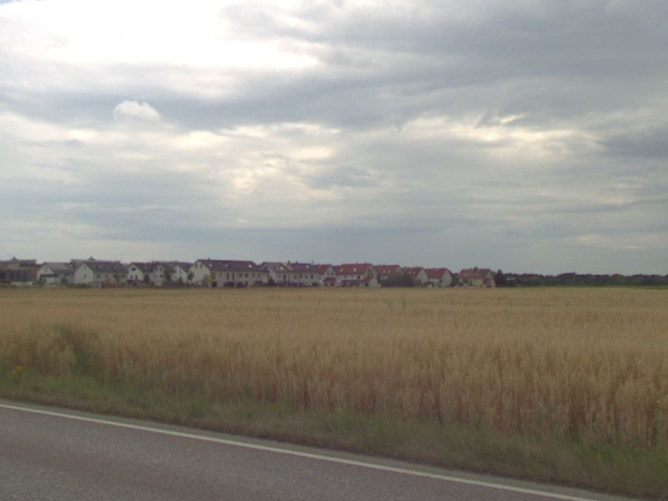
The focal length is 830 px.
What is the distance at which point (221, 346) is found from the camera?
11554mm

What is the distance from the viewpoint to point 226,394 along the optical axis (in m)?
10.5

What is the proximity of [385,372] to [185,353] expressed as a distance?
10.5 ft

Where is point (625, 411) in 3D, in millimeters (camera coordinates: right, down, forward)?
(2727, 1477, 7959)

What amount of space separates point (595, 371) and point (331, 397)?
2.95 m

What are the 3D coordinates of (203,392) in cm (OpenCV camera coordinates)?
(-173, 181, 1078)

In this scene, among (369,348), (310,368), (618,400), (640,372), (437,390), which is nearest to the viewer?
(618,400)

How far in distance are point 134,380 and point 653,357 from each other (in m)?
6.63

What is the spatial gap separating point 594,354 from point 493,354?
116cm

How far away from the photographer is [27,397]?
437 inches

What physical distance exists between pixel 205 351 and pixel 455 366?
3590 millimetres

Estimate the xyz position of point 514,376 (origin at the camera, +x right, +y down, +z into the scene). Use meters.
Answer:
(2.00, 1.37, 9.33)

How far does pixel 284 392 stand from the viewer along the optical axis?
10123 mm

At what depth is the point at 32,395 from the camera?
1128cm

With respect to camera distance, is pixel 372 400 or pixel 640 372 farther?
pixel 372 400

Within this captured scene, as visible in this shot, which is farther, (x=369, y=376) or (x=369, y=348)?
(x=369, y=348)

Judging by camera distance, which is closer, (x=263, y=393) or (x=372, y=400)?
(x=372, y=400)

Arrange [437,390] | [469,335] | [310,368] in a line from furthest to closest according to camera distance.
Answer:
1. [469,335]
2. [310,368]
3. [437,390]

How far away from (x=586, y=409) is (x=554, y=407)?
1.45ft

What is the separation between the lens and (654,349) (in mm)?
9413

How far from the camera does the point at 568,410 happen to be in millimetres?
8003

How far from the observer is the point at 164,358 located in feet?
38.3

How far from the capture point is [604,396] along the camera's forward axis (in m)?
8.16
